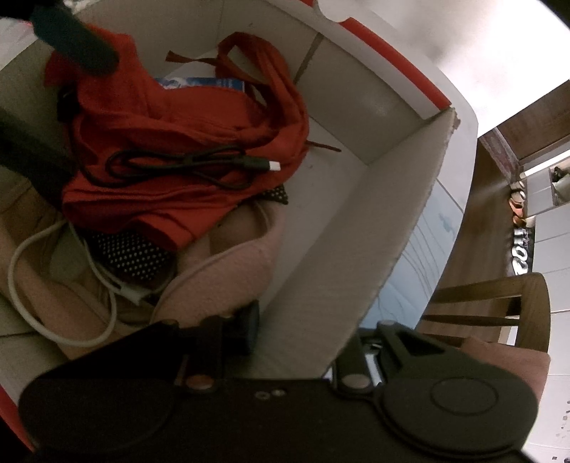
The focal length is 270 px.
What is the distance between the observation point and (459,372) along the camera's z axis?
54 mm

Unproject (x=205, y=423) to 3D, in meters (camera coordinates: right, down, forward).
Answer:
(-0.016, 0.033, 0.040)

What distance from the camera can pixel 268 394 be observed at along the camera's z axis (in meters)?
0.051

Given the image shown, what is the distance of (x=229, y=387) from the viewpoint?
5.2cm

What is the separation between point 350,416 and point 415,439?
0.046 feet

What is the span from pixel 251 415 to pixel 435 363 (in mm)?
50

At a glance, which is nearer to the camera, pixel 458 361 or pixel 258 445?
pixel 258 445

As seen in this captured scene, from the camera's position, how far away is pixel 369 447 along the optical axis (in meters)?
0.034

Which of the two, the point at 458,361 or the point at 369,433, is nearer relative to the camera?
the point at 369,433

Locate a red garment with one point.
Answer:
(185, 142)

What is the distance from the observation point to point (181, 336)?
0.253ft

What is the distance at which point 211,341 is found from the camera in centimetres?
7.4

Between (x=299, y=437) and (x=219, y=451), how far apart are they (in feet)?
0.046

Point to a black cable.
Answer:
(185, 160)

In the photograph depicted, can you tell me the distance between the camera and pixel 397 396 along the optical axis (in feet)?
0.153

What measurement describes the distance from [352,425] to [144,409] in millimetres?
41

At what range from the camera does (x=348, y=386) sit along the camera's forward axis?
0.172 feet

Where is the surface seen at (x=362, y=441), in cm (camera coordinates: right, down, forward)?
(1.3, 3.4, 3.6)
